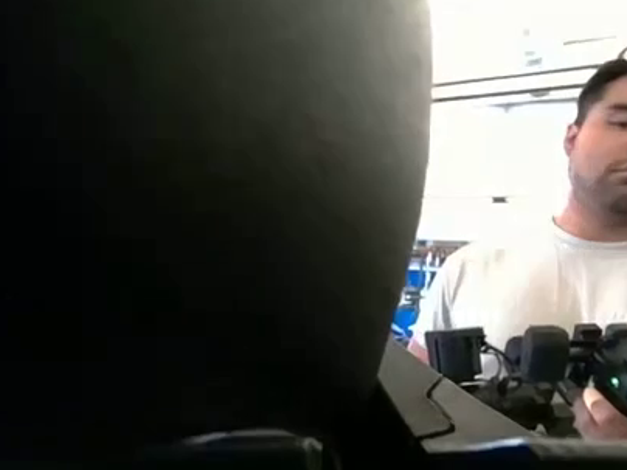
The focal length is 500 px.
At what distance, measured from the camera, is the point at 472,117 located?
319.7 cm

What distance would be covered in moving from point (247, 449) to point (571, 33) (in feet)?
10.044

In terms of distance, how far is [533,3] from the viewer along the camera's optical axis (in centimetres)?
262.1

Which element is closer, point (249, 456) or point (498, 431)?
point (249, 456)

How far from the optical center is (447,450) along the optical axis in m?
0.052

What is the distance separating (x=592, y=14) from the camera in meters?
2.549

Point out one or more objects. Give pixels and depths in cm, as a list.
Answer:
- person (624, 211): 73.8 cm

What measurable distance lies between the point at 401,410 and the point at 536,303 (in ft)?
2.422

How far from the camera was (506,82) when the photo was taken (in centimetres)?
274.0

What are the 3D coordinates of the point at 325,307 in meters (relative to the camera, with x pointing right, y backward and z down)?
(0.001, -0.070, 0.010)

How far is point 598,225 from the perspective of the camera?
759 mm

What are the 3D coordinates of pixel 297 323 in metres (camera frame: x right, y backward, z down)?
(-0.002, -0.068, 0.012)

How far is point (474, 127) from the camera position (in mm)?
3189

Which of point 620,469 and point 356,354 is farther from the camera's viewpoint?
point 356,354

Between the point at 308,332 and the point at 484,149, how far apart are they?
3291 millimetres

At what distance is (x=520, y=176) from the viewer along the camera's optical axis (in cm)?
303.4

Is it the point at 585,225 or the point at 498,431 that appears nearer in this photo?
the point at 498,431
